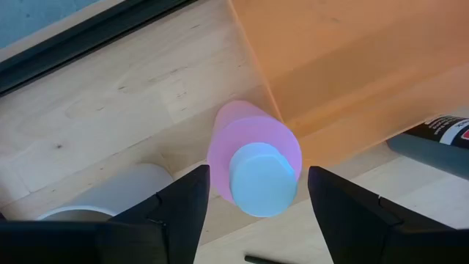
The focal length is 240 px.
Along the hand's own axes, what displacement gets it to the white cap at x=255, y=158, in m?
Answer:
0.003 meters left, then 0.014 meters up, then 0.011 meters back.
